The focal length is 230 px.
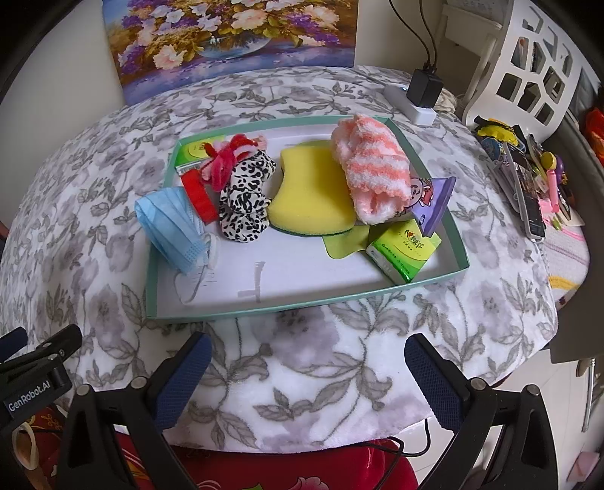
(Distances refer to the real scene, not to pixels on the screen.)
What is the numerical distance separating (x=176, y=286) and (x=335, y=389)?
17.0cm

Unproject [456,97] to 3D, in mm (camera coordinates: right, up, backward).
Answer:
(456, 511, -448)

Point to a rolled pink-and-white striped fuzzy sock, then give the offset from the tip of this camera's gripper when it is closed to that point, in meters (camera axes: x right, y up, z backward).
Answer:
[372, 170], offset (0.047, 0.106, -0.024)

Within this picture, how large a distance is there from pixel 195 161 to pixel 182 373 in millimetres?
241

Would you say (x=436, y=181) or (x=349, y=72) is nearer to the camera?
(x=436, y=181)

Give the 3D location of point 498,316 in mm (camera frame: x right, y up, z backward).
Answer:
(219, -57, -191)

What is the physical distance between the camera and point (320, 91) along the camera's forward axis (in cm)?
34.1

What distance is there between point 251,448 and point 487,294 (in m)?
0.283

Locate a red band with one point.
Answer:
[196,196]

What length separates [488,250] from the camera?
22.3 centimetres

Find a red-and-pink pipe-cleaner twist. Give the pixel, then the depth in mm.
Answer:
[227, 158], 170 mm

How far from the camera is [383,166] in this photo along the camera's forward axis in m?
0.151

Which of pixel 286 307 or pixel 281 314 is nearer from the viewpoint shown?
pixel 286 307

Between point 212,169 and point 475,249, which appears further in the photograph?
point 475,249

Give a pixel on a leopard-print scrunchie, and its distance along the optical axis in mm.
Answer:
(245,200), 187 mm

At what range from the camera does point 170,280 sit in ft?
0.652

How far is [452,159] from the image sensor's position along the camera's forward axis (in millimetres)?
284

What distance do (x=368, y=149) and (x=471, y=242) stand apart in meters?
0.175

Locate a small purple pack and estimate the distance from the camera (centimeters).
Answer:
(438, 205), 16.0 centimeters

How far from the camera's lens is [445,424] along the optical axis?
60 mm

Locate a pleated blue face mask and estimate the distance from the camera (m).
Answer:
(172, 226), 0.175 m

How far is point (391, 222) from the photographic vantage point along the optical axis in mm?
199

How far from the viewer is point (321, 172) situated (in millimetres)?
209
